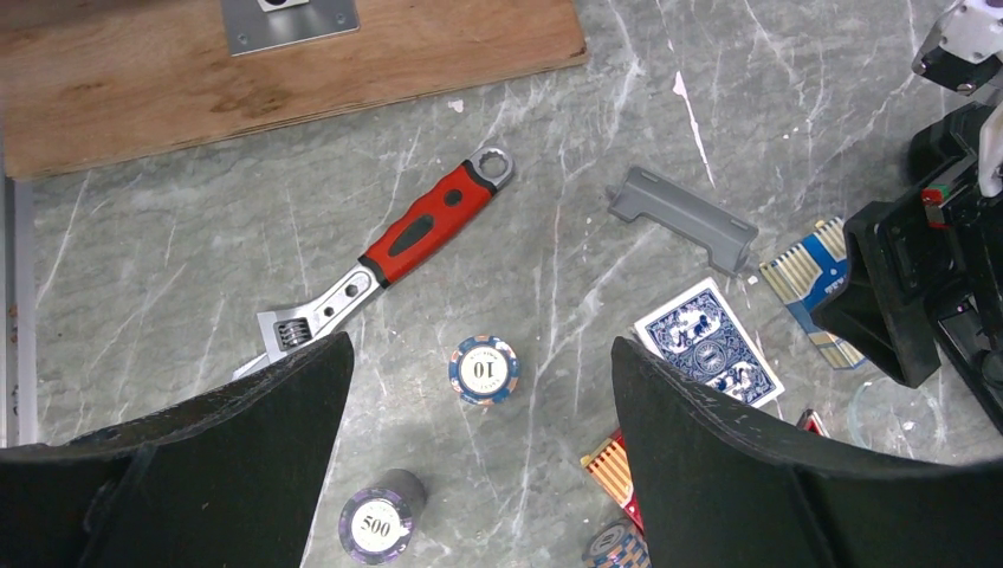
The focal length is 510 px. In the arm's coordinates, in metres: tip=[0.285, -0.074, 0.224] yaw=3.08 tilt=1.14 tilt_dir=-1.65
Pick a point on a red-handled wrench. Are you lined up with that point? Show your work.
Red-handled wrench: pixel (401, 255)
Spot straight below the gripper: (480, 382)
Offset right in the picture: about -0.058 m
Offset up in the picture: about 0.091 m
Picture right, in the arm's axes = (cos(yaw), sin(yaw)) = (cos(3.08), sin(3.08)) = (-0.998, 0.062)
Picture up, in the arm's axes = (-sin(yaw), cos(yaw)) = (-0.062, -0.998)
Move = offset right * picture right + offset up * picture up = -0.058 * (-0.998, 0.062) + 0.091 * (-0.062, -0.998) = (0.052, -0.094) m
New position = tip + move = (0.285, -0.074) + (0.052, -0.094) = (0.337, -0.168) m
Distance to move = sqrt(0.052^2 + (-0.094)^2) = 0.107 m
Lined up (within 0.02 m)? 0.107 >= 0.02, so no
